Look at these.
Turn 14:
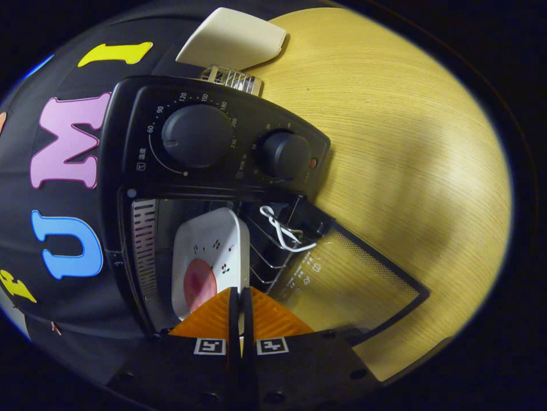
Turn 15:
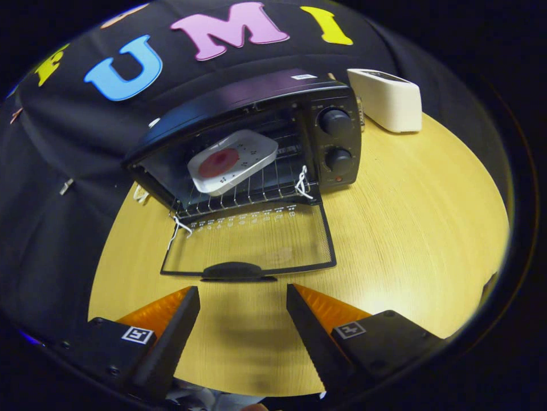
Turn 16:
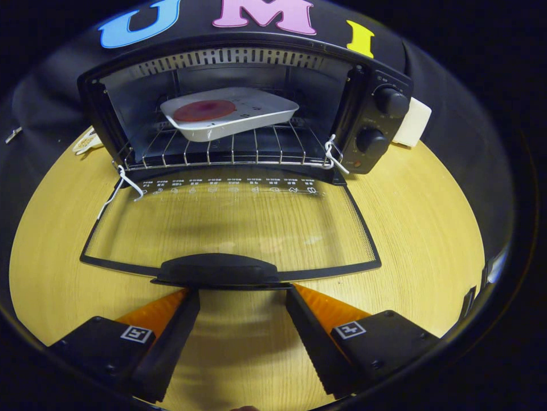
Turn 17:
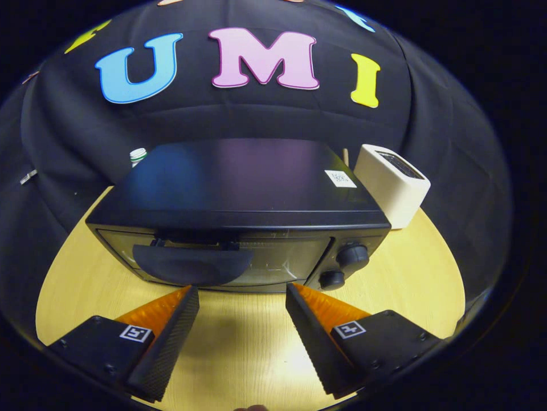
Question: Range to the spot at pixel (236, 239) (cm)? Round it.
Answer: That's 14 cm.

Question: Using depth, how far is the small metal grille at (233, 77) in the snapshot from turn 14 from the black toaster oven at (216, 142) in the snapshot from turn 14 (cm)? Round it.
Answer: Approximately 28 cm.

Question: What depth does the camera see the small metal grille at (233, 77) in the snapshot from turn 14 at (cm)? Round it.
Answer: I'd say 25 cm.

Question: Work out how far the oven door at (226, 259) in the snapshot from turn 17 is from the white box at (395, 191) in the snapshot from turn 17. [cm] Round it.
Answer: They're about 39 cm apart.

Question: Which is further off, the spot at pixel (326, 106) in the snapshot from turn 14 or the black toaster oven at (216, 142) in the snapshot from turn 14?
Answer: That's the spot at pixel (326, 106) in the snapshot from turn 14.

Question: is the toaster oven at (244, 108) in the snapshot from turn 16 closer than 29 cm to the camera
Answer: Yes

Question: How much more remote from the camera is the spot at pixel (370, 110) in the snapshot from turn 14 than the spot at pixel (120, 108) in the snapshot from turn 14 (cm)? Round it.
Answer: The spot at pixel (370, 110) in the snapshot from turn 14 is 9 cm farther back.

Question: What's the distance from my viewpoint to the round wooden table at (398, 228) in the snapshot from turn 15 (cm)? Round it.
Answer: The camera is 23 cm from the round wooden table at (398, 228) in the snapshot from turn 15.

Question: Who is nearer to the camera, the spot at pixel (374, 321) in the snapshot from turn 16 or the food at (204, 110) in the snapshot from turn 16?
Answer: The spot at pixel (374, 321) in the snapshot from turn 16, I think.

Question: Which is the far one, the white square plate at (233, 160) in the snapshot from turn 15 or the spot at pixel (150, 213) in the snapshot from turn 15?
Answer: The spot at pixel (150, 213) in the snapshot from turn 15 is further away.

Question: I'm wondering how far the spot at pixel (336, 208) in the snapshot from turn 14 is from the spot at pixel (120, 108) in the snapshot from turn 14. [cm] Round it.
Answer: The distance is about 20 cm.

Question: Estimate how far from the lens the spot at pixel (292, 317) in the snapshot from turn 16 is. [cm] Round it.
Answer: The spot at pixel (292, 317) in the snapshot from turn 16 sits about 12 cm away.

